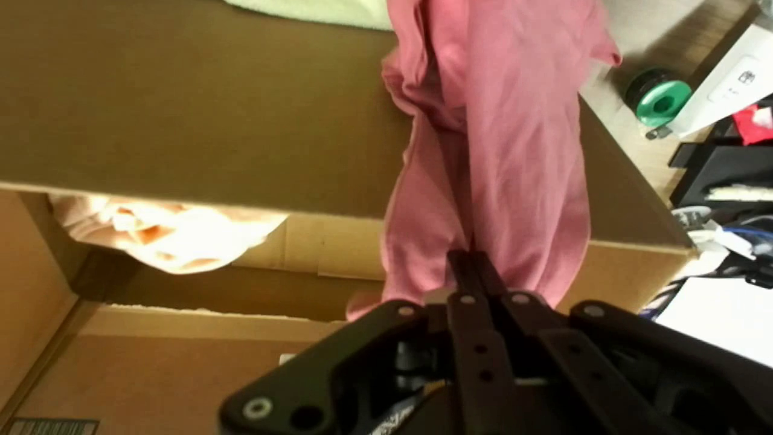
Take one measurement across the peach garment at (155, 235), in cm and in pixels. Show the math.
Physical size ≈ 20.2 cm
Endpoints: (64, 227), (254, 245)
Size in pixels = √((254 - 64)² + (245 - 227)²) = 191 px
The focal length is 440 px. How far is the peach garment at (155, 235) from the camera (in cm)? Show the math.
Depth = focal length · physical size / size in pixels = 440 · 20.2 / 191 = 46.5 cm
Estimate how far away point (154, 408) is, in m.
0.445
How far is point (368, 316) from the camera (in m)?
0.118
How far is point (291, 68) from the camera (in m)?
0.284
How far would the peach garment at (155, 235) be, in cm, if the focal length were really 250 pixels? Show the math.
Depth = focal length · physical size / size in pixels = 250 · 20.2 / 191 = 26.4 cm
